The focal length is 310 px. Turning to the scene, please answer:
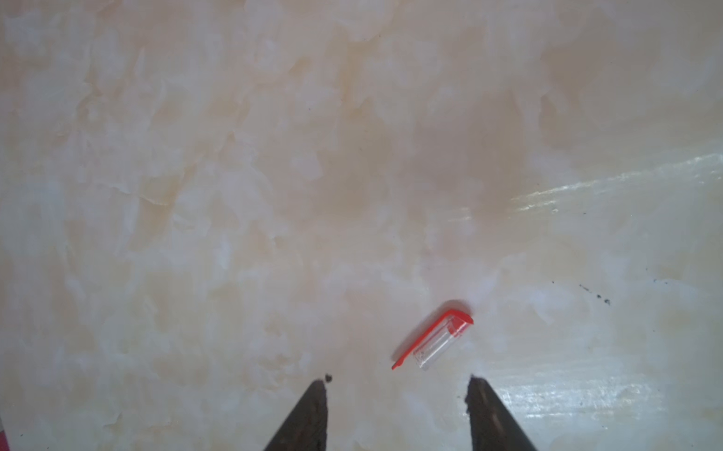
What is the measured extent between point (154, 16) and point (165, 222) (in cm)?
12.4

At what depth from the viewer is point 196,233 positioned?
8.75 inches

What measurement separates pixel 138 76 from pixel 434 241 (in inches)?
8.70

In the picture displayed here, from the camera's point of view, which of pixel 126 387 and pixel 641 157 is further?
pixel 126 387

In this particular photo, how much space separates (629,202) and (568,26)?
0.252 feet

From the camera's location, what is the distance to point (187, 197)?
221 mm

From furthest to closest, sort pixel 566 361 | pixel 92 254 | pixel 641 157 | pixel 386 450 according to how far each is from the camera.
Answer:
pixel 92 254
pixel 386 450
pixel 566 361
pixel 641 157

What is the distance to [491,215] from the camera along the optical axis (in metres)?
0.147

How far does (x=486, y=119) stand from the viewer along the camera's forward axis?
143 mm

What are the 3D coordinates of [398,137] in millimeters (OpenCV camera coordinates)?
(20, -43, 161)

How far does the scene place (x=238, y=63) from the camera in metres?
0.193

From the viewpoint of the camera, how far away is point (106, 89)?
0.238 metres

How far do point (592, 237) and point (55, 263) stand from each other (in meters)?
0.380

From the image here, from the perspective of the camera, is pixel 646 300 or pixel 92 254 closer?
pixel 646 300

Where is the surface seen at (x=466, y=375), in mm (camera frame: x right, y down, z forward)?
(56, 74, 161)

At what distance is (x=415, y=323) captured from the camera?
0.169m

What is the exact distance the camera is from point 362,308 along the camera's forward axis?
0.592 feet

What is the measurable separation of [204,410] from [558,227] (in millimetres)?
256

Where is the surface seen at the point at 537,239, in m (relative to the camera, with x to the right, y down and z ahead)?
(0.084, 0.006, 0.140)

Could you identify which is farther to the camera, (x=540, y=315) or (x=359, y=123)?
(x=359, y=123)

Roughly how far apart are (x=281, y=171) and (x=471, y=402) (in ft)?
0.494

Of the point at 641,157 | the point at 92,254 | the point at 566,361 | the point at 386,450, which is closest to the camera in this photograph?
the point at 641,157

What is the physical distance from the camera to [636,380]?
13.1 cm
